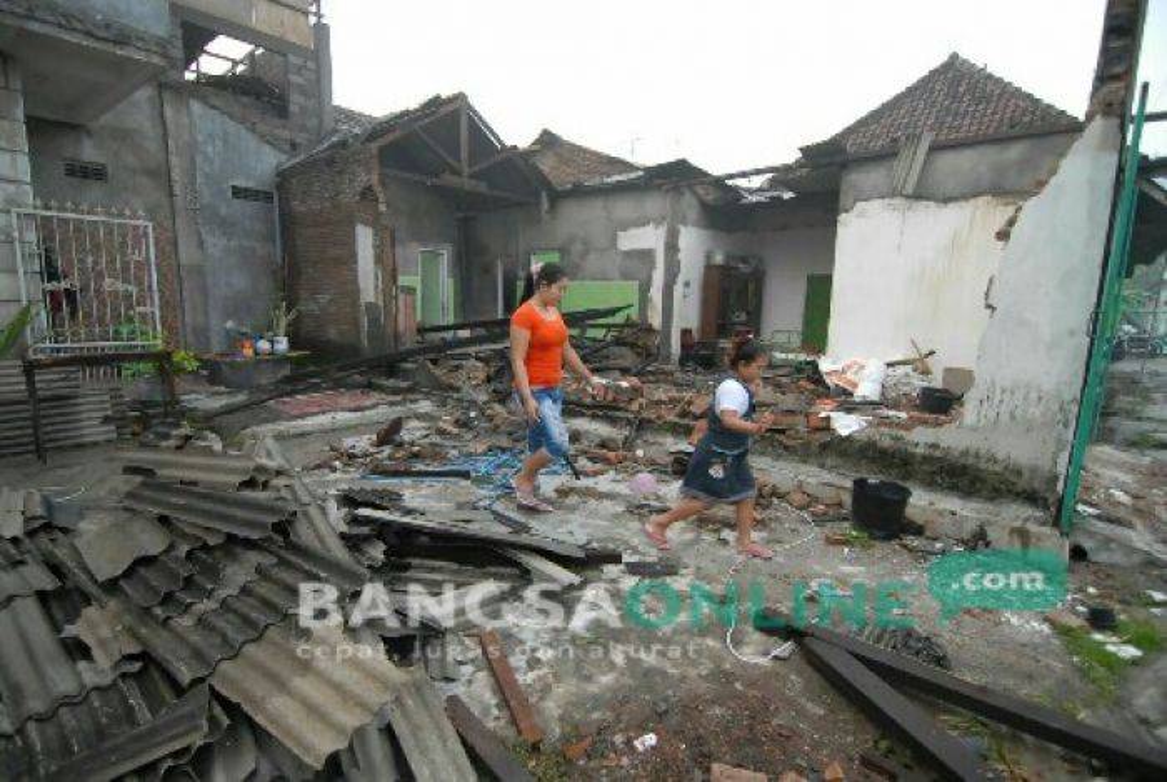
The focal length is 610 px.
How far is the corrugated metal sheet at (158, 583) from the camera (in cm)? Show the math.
Edge pixels: (128, 597), (185, 559)
True span ≈ 29.7 cm
Apparent span = √((185 - 128)² + (597 - 559)²) = 69 px
Distance = focal length × true span / apparent span = 610 × 29.7 / 69 = 262.6 cm
